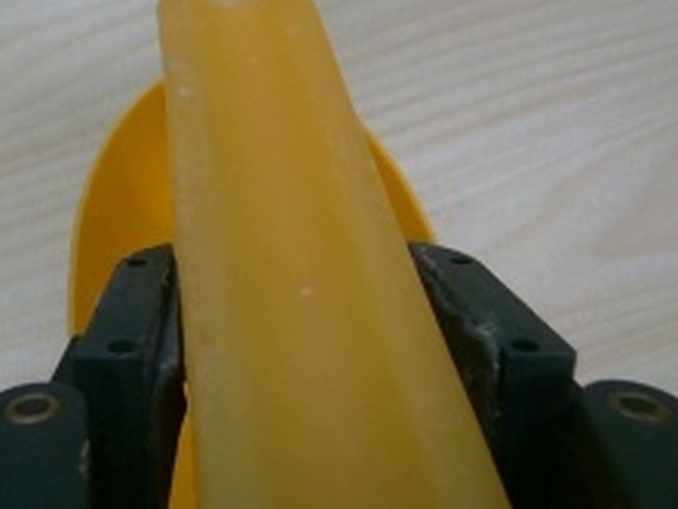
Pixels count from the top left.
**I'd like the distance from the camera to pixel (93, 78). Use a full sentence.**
In this image, the depth of pixel (93, 78) is roughly 8.0 in.

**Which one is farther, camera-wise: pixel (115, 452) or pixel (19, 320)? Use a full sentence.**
When pixel (115, 452) and pixel (19, 320) are compared by camera distance, the farther is pixel (19, 320).

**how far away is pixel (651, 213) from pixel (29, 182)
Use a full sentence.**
Measured point to point, pixel (29, 182) and pixel (651, 213) are 7.5 in apart.

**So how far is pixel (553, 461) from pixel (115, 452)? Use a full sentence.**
Going straight from pixel (553, 461) to pixel (115, 452) covers 1.9 in.

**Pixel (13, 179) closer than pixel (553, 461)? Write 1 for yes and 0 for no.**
0

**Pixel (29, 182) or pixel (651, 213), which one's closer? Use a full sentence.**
Between pixel (29, 182) and pixel (651, 213), the nearer to the camera turns out to be pixel (29, 182).

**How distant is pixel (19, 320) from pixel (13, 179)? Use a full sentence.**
The straight-line distance between pixel (13, 179) and pixel (19, 320) is 1.7 in.

